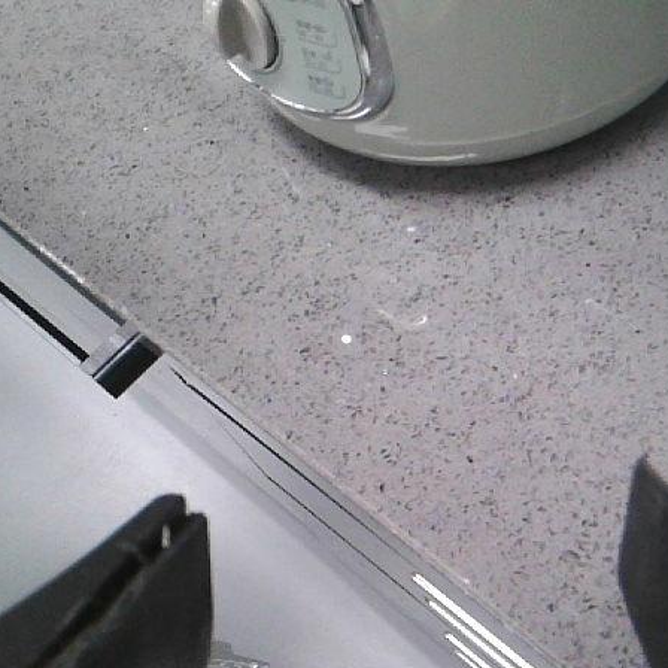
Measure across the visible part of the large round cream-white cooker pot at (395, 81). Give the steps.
Physical size: about 18.2 cm
Opposite edges: (246, 82), (664, 82)
Size in pixels = 664 - 246 = 418 px
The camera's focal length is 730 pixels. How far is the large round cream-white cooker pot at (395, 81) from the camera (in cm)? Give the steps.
Depth = focal length * physical size / size in pixels = 730 * 18.2 / 418 = 31.8 cm
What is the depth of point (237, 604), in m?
1.062
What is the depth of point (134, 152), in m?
0.391
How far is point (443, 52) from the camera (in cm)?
27.8
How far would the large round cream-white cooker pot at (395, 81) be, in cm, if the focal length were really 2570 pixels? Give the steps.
Depth = focal length * physical size / size in pixels = 2570 * 18.2 / 418 = 111.9 cm
